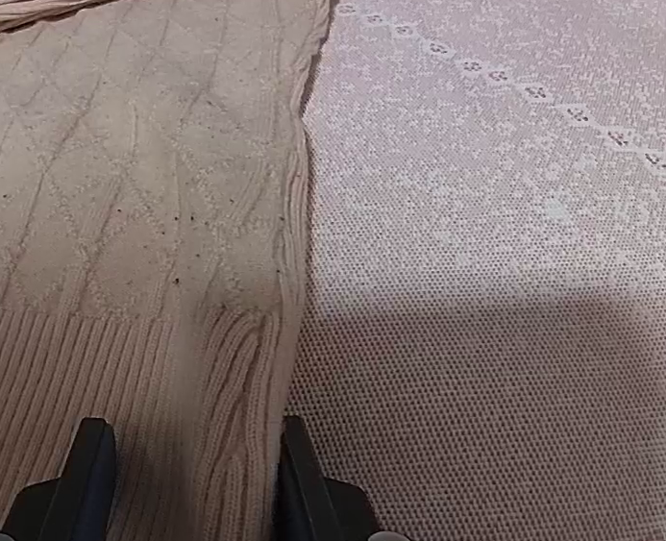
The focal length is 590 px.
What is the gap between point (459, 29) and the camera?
0.726 ft

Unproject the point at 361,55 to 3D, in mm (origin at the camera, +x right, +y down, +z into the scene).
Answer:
(14, -80, 212)

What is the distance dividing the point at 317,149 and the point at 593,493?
0.123 metres

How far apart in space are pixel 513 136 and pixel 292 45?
87 millimetres

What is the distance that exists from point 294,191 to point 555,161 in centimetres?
8.0

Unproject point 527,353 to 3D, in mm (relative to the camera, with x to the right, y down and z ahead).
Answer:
(45, 18, 131)

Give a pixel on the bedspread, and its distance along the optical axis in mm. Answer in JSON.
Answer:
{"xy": [610, 112], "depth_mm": 184}

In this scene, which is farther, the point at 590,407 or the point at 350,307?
the point at 350,307

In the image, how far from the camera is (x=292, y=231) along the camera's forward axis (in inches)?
5.98

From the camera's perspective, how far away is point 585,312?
0.449ft

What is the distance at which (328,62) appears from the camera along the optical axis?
209 millimetres

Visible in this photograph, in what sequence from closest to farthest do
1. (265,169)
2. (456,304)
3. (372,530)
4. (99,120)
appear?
(372,530) → (456,304) → (265,169) → (99,120)

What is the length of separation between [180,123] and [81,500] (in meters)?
0.132

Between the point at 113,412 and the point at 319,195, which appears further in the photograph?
the point at 319,195

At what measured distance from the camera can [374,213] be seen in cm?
16.0

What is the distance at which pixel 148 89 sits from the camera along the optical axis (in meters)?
0.198

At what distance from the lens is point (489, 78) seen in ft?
0.650

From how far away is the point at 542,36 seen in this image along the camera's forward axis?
0.216m
